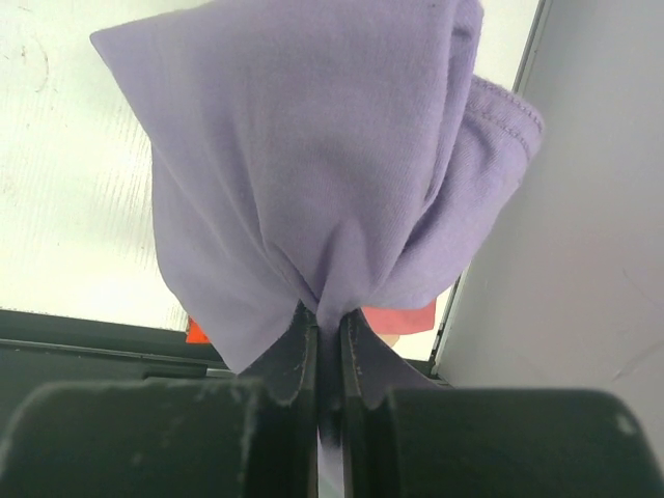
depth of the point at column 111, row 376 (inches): 16.7
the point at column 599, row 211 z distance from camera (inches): 16.3
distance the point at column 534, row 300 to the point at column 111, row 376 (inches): 18.9
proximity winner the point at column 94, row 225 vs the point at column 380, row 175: point at column 380, row 175
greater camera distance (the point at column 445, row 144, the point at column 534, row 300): point at column 534, row 300
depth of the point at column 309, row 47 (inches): 4.7
